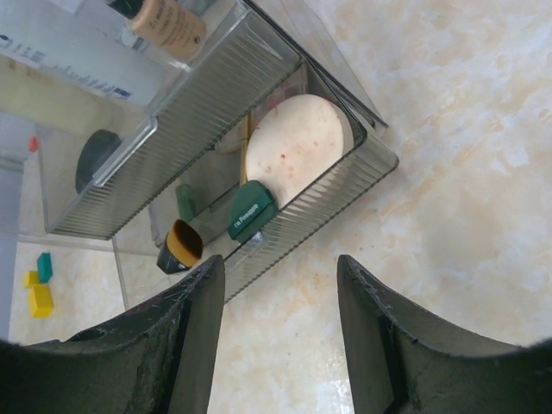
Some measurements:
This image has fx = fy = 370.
Please indicate whether the robot's gripper is to the left or right of the beige round disc in the image.

Left

For the beige round disc, the stationary target, which direction must the white bottle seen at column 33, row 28 be moved horizontally in the image?

Right

If the white bottle is your reference, is the beige round disc up or down in this image?

Down

i'm wondering: would 10 centimeters forward take the fingertips past the white bottle? Answer yes or no.

No

